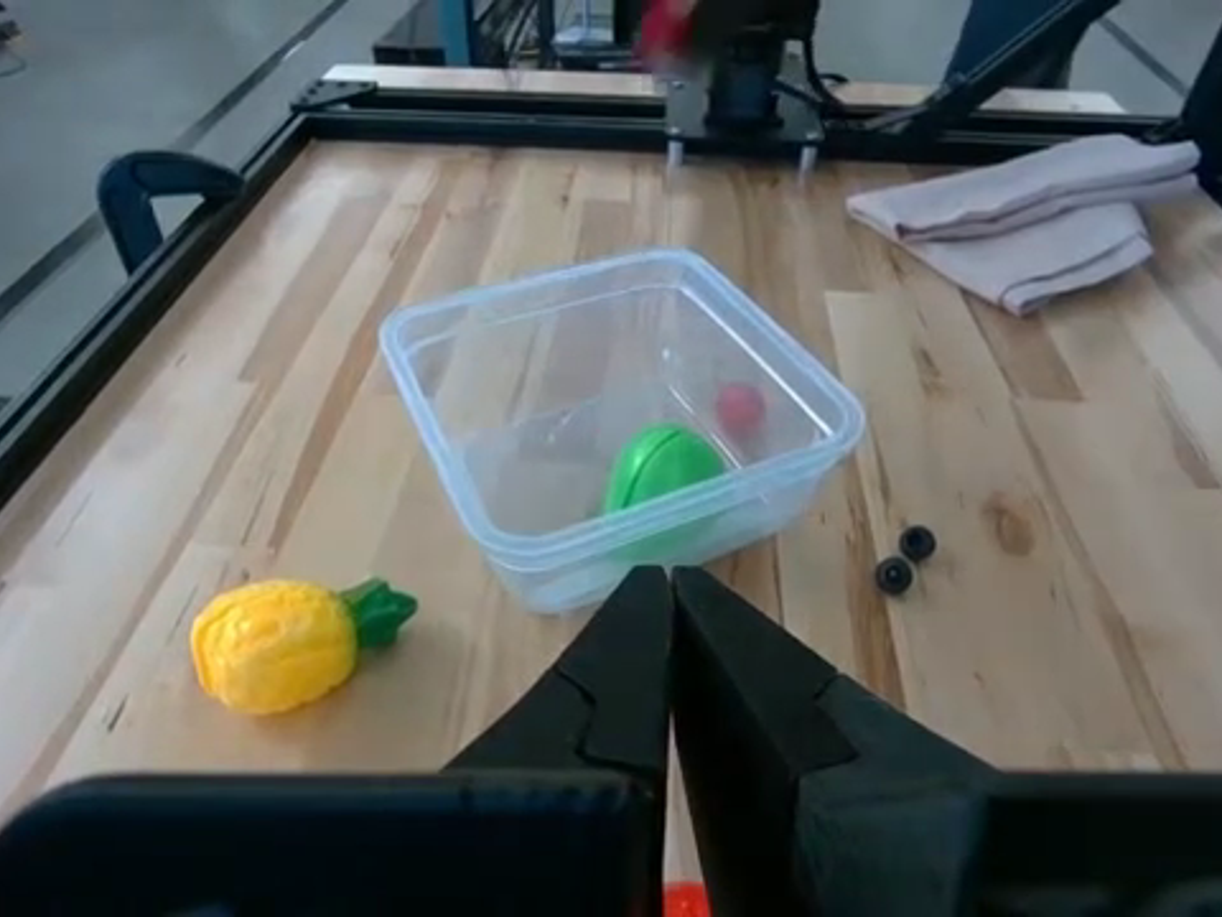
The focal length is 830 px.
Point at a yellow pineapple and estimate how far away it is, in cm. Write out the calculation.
Pixel: (283, 643)
Edges: (302, 582), (302, 706)
Size in the image = 706 - 582 = 124 px
Physical size ≈ 4.5 cm
Distance = focal length × physical size / size in the image = 830 × 4.5 / 124 = 30.1 cm
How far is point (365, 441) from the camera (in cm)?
42.1
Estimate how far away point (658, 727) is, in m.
0.064
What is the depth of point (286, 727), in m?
0.305
